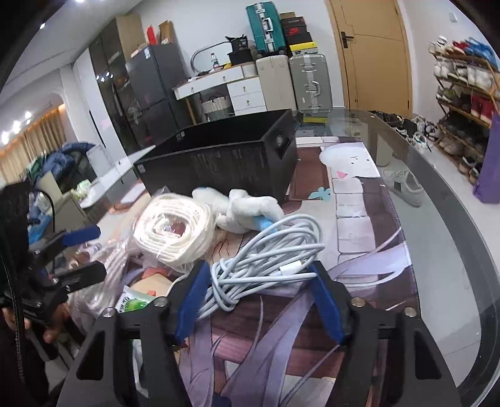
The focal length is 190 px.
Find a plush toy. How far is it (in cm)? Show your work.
Pixel: (242, 212)
Opposite edges: (236, 233), (239, 189)
Size in the image = sqrt((239 - 236)^2 + (233 - 189)^2) = 44 px
Actual size ≈ 3.6 cm
Depth = focal length * actual size / size in the image = 190 * 3.6 / 44 = 15.5 cm
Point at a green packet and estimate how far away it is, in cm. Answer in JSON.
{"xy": [131, 300], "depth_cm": 12.6}
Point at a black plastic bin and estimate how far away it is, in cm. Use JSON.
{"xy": [249, 151], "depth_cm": 14.4}
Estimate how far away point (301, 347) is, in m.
0.092
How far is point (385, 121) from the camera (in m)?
0.901
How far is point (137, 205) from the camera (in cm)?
26.9
